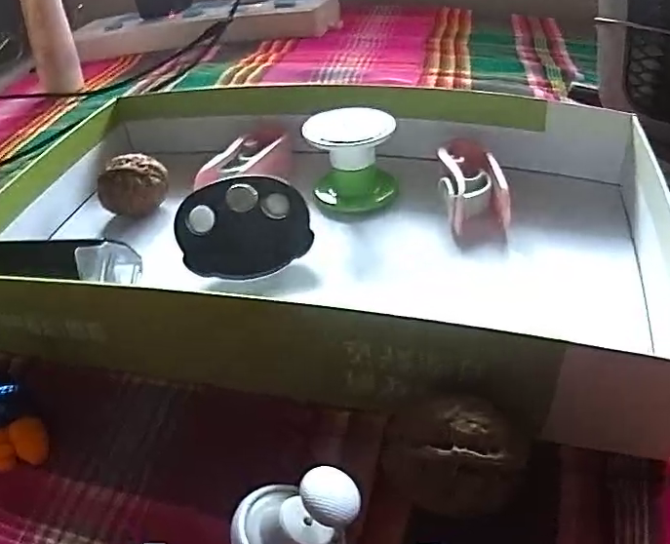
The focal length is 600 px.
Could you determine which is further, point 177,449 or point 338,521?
point 177,449

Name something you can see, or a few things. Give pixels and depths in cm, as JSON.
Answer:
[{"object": "green-and-white box", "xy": [320, 351], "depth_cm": 14.6}, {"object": "walnut", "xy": [461, 448], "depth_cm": 11.9}]

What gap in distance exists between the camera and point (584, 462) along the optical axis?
14.0 centimetres

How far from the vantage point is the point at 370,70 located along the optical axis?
0.38 metres

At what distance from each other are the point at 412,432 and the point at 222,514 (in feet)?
0.17

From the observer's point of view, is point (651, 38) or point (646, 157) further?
point (651, 38)

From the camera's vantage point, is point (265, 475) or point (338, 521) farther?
point (265, 475)

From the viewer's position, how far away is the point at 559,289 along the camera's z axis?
19.1 centimetres

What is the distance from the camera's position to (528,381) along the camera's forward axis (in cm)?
13.2

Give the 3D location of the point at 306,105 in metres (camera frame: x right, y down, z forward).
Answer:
(-0.011, -0.075, 0.264)

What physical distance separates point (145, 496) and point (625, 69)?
0.934 feet

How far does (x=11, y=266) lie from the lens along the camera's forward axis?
0.19 metres

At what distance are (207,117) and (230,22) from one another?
0.690 feet

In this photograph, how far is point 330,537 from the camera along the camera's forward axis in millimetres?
111

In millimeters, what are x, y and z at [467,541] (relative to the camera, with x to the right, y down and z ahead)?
(32, 60, 125)

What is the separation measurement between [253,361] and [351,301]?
0.161 ft

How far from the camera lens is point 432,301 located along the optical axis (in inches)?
7.49

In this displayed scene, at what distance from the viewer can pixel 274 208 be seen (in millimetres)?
209
